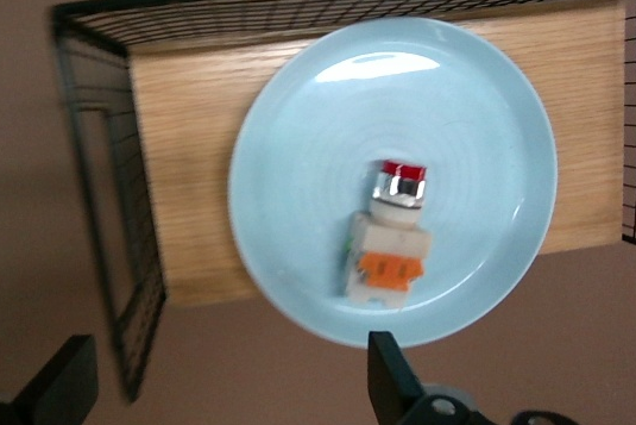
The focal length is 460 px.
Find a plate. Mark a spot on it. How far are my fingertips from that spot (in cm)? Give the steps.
Where the fingertips would meet: pixel (235, 343), depth ≈ 16.4 cm
Plate: pixel (415, 89), depth ≈ 27.5 cm
Ahead = object depth - fingertip depth = 27.5 - 16.4 = 11.1 cm
Right of the fingertips ≈ 10.1 cm
Down from the fingertips ≈ -11.0 cm
Total distance = √(ahead² + right² + down²) = √(11.1² + 10.1² + (-11.0)²) = 18.6 cm
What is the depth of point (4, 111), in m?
0.402
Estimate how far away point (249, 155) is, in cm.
26.4
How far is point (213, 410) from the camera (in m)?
0.462
